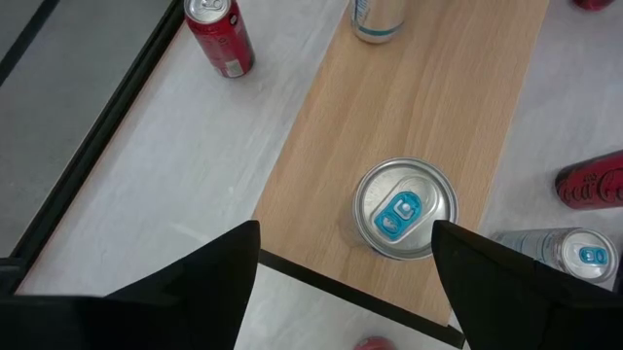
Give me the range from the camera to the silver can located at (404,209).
15.6 centimeters
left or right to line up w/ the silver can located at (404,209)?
right
